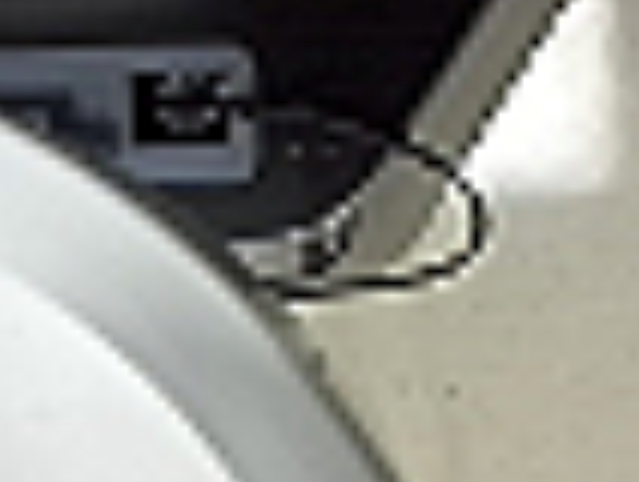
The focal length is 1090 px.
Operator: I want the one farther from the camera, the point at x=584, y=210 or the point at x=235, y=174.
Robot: The point at x=584, y=210
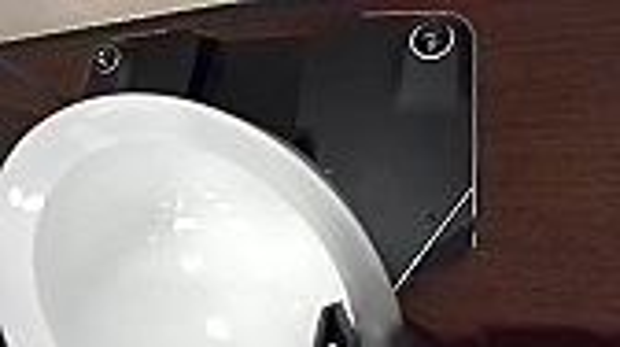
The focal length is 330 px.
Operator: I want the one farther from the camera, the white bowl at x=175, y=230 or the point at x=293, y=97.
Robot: The point at x=293, y=97
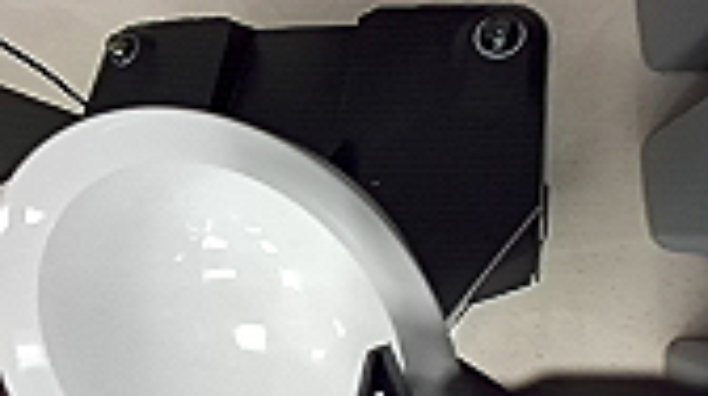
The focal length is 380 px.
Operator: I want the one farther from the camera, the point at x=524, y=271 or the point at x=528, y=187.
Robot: The point at x=524, y=271
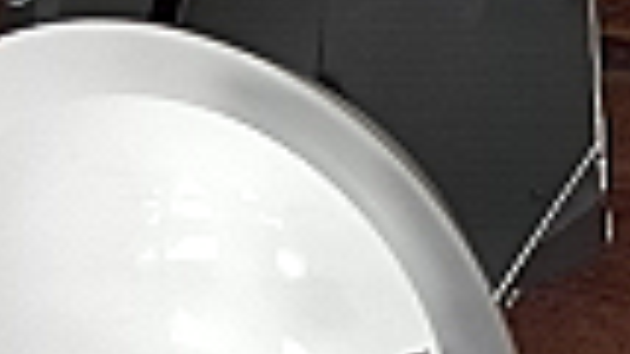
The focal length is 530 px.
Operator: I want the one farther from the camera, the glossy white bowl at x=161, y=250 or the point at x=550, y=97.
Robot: The point at x=550, y=97
